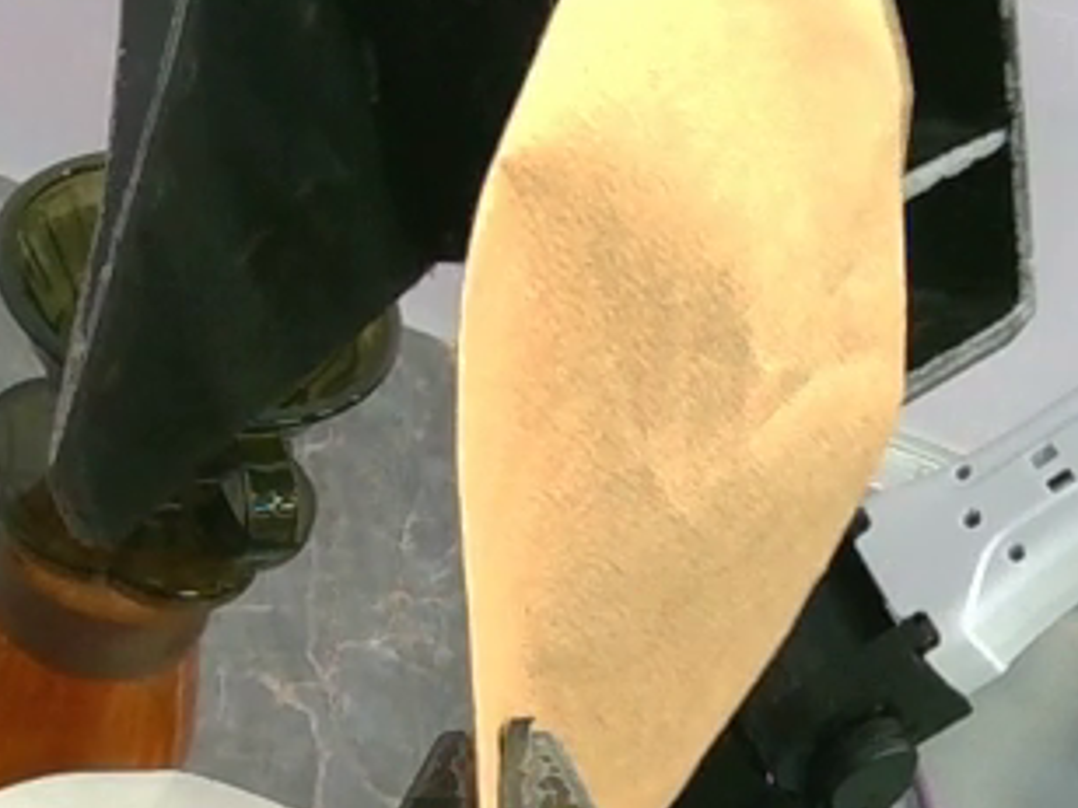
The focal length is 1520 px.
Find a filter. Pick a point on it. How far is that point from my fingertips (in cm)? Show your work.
Where the fingertips would meet: pixel (499, 759), depth ≈ 14.9 cm
Filter: pixel (691, 292), depth ≈ 14.2 cm
Forward = object depth - fingertip depth = 14.2 - 14.9 = -0.7 cm
Right of the fingertips ≈ 1.8 cm
Down from the fingertips ≈ -4.5 cm
Straight-line distance = √(forward² + right² + down²) = √((-0.7)² + 1.8² + (-4.5)²) = 4.9 cm
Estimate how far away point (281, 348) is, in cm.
21.3
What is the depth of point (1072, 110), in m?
0.706
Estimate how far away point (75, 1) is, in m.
0.706
